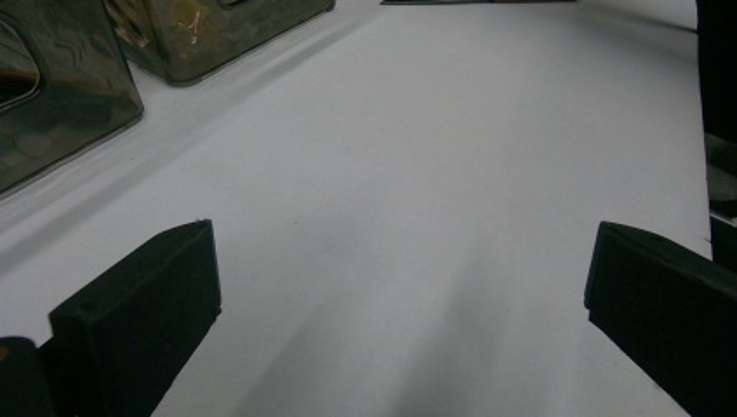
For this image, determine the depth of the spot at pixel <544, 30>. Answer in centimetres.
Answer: About 31.2 cm.
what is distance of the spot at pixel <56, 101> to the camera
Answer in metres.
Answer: Looks like 0.145 m.
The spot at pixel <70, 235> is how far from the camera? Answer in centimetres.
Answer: It's 14.0 cm away.
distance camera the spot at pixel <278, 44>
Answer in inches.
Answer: The camera is 9.5 in from the spot at pixel <278, 44>.
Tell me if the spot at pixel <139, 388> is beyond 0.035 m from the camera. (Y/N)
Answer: Y.
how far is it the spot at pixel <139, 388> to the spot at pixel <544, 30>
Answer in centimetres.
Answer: The distance is about 35.8 cm.
